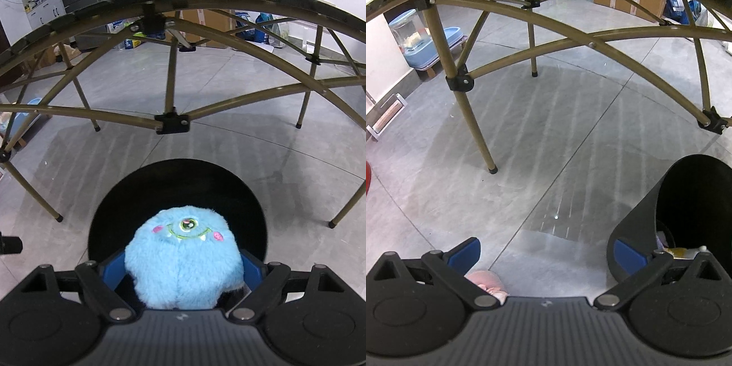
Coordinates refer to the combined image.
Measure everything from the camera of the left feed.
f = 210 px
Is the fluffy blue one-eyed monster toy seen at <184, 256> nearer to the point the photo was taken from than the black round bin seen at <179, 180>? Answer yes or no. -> Yes.
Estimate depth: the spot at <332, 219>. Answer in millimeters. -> Along the camera's viewing axis, the spot at <332, 219> is 472 mm out.
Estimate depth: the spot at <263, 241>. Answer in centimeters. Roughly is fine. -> From the lens, the spot at <263, 241> is about 22 cm away.
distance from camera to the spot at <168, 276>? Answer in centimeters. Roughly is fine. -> Relative to the camera, the spot at <168, 276> sits at a depth of 10 cm.
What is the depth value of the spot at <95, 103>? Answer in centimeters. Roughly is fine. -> Looking through the camera, the spot at <95, 103> is about 100 cm away.
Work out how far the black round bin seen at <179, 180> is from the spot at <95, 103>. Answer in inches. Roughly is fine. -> A string stretched from the black round bin seen at <179, 180> to the spot at <95, 103> would measure 36 in.
